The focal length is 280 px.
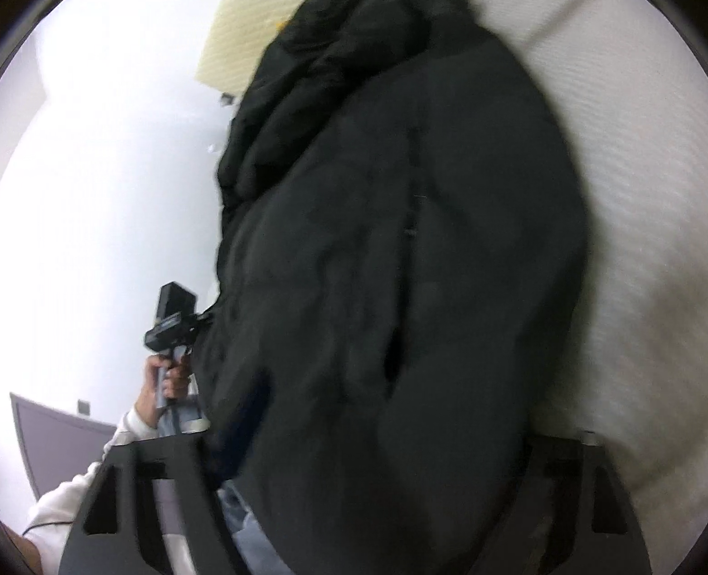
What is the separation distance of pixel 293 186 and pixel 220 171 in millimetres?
242

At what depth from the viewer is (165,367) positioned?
0.37m

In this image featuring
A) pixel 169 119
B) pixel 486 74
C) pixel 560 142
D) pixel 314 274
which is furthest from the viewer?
pixel 169 119

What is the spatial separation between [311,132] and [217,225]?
4.902 ft

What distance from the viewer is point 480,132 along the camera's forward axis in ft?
0.27

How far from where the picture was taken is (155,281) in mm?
1262

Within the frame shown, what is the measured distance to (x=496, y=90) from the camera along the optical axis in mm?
80

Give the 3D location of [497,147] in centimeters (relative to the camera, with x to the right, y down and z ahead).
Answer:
(4.8, -4.8, 7.7)

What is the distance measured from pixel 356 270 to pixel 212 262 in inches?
62.12

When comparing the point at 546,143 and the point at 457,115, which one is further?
the point at 457,115

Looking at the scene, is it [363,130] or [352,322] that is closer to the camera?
[352,322]

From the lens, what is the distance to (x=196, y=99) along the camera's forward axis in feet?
3.93

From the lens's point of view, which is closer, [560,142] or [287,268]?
[560,142]

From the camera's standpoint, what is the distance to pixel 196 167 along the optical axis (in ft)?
4.62

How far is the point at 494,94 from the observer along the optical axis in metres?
0.08

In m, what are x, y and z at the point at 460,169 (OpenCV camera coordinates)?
(0.039, -0.044, 0.092)

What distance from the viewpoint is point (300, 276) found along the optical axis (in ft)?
0.51

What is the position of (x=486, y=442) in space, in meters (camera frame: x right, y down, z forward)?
(0.035, 0.041, 0.060)

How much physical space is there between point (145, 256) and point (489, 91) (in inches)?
65.73

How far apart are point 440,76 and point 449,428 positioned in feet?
0.50

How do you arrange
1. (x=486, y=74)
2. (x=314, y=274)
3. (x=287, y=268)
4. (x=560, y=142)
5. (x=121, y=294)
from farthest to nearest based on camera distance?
(x=121, y=294)
(x=287, y=268)
(x=314, y=274)
(x=486, y=74)
(x=560, y=142)

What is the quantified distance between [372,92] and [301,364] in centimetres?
17.1

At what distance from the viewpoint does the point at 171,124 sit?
1.28 metres
